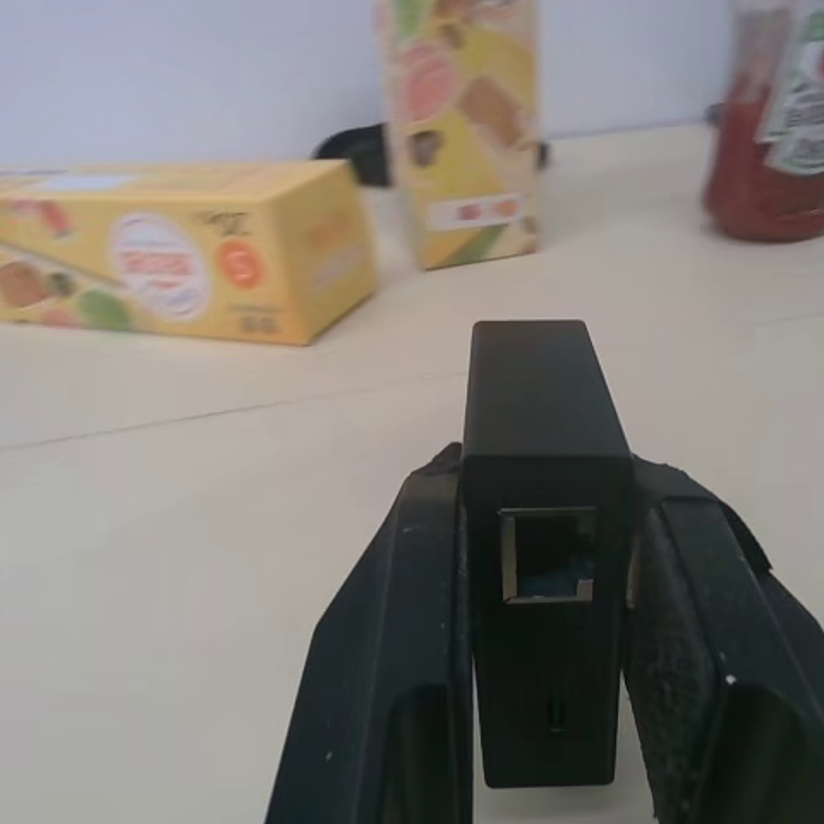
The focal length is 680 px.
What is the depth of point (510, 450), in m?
0.078
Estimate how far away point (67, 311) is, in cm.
29.1
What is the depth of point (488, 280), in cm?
32.0
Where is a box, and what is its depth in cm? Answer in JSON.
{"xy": [459, 55], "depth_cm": 27.4}
